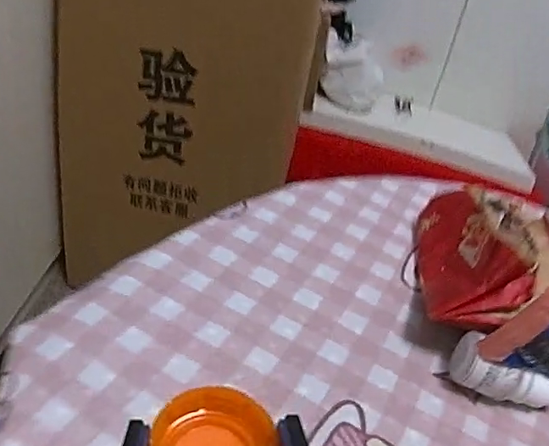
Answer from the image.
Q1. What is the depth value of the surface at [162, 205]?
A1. 1025 millimetres.

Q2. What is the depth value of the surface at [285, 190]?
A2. 326 millimetres.

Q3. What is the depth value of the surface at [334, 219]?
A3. 311 millimetres.

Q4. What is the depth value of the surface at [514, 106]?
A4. 1515 millimetres.

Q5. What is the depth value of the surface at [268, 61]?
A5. 850 millimetres.

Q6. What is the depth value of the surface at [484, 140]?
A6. 1448 millimetres.

